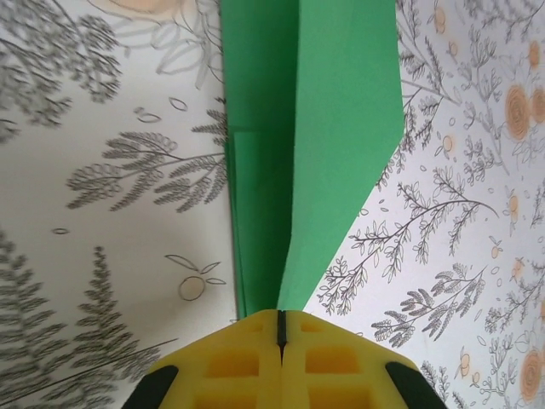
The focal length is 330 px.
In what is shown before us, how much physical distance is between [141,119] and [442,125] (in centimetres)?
16.0

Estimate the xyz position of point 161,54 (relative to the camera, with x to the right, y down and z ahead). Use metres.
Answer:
(-0.035, -0.046, 0.100)

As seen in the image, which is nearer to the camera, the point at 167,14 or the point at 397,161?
the point at 167,14

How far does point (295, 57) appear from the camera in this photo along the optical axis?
124 millimetres

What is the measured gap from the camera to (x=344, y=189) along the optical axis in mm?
138

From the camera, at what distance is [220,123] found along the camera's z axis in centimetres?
11.1

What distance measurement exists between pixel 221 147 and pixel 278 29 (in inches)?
1.99

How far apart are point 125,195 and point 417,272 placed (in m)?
0.146

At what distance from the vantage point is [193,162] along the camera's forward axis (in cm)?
10.6

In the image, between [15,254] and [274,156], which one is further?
[274,156]

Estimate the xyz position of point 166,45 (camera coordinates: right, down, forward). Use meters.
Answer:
(-0.033, -0.049, 0.101)

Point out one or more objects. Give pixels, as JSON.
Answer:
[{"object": "green paper plane", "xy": [332, 128]}]

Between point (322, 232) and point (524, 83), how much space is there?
0.224 m

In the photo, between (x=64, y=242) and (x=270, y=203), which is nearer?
(x=64, y=242)

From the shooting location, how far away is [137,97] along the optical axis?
0.317 feet

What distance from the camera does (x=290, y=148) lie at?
12.5cm

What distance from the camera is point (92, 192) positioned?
91 mm

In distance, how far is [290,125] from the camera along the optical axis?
0.124m
